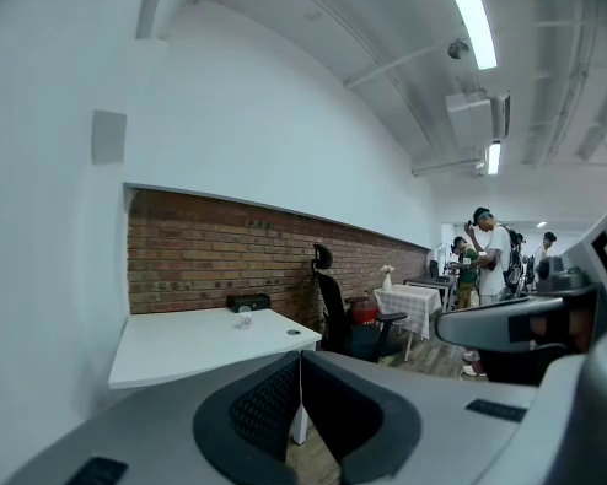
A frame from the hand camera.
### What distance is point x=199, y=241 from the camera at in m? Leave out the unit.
1.00

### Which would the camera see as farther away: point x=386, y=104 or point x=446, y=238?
point x=446, y=238

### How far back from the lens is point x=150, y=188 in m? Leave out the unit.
0.75

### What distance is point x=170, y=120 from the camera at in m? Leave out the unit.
0.75

